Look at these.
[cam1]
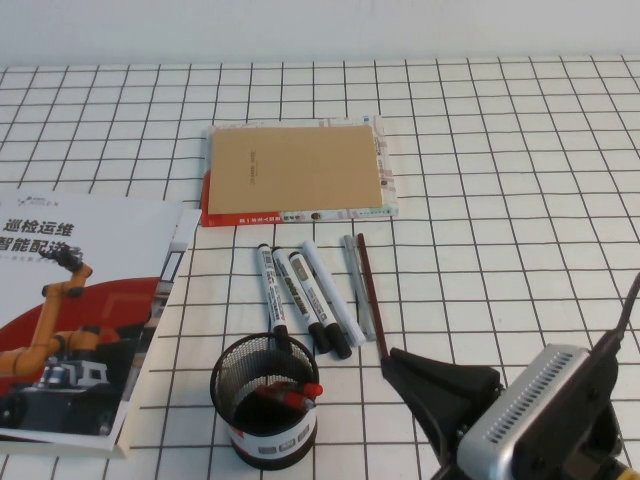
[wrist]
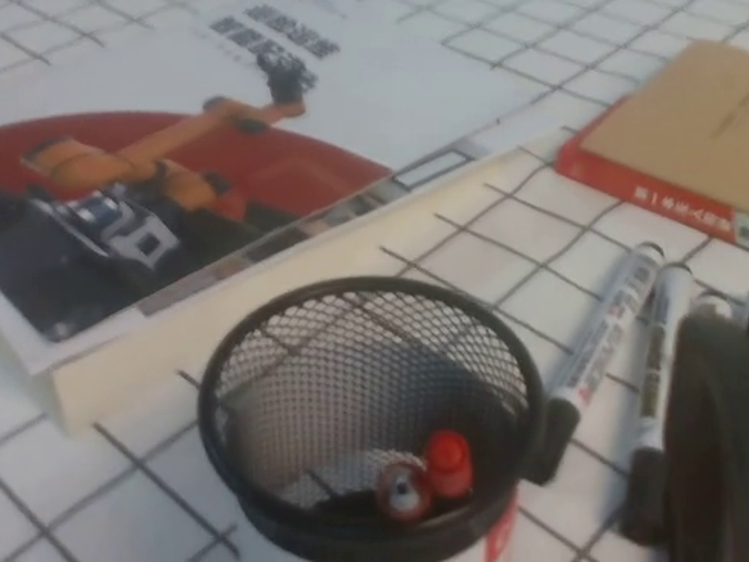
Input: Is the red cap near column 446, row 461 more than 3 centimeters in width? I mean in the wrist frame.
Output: no
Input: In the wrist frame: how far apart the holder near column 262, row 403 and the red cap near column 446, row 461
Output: 6 centimeters
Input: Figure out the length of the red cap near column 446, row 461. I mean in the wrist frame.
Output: 2 centimeters
